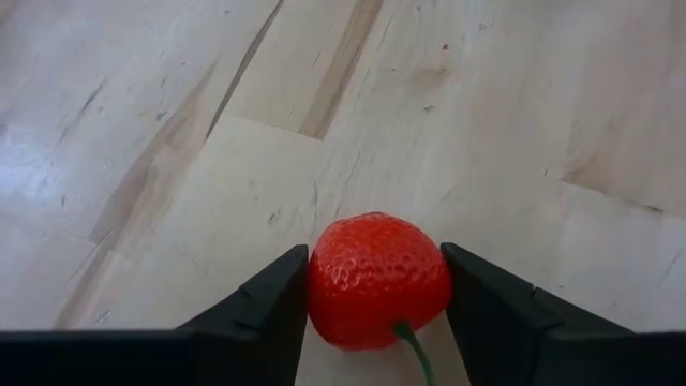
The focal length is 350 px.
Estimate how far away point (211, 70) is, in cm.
14.5
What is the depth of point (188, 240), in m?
0.121
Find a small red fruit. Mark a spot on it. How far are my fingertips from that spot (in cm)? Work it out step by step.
Where the fingertips would meet: at (378, 256), depth ≈ 11.0 cm
Small red fruit: at (379, 282), depth ≈ 8.5 cm
Ahead = object depth − fingertip depth = 8.5 − 11.0 = -2.5 cm
Right of the fingertips ≈ -0.2 cm
Down from the fingertips ≈ 0.2 cm
Straight-line distance = √(ahead² + right² + down²) = √((-2.5)² + (-0.2)² + 0.2²) = 2.5 cm
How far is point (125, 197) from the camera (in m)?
0.127
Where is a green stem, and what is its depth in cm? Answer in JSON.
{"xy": [403, 331], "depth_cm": 8.7}
